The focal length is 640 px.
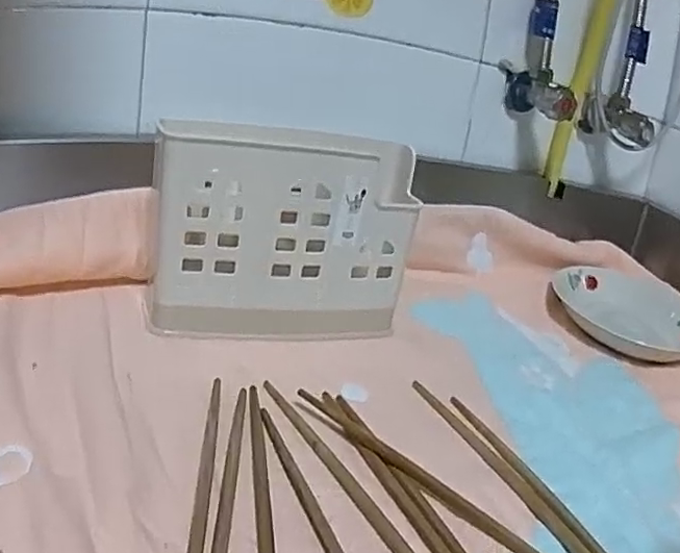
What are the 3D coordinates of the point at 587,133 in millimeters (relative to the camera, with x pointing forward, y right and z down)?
(718, 300, -176)

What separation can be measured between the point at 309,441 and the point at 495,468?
117mm

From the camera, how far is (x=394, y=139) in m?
0.62

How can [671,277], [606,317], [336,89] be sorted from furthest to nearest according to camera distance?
1. [671,277]
2. [606,317]
3. [336,89]

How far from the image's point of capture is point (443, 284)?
63.3 centimetres

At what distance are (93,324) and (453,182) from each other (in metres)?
0.38

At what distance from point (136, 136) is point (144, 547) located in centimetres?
35.4

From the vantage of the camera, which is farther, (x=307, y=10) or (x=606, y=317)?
(x=606, y=317)

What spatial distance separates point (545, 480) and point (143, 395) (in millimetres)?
250

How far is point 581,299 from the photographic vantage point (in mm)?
662

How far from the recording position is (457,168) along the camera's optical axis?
24.92 inches

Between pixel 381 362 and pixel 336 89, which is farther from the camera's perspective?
pixel 336 89

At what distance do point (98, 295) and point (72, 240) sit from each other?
0.05 metres

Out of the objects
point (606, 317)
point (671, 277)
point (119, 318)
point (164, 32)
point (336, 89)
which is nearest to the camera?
point (119, 318)

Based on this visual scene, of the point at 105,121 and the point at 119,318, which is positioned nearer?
the point at 119,318

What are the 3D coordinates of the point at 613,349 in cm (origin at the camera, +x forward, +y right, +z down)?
(58.5, 26.9, 5.9)

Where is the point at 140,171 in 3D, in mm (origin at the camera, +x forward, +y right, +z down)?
(495, -156, -88)

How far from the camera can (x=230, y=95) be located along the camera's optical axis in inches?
20.97

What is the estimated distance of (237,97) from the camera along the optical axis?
0.54 m

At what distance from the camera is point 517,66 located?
644 millimetres

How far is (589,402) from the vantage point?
47.8cm

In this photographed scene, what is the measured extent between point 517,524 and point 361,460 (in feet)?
0.31

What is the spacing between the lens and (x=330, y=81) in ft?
1.86
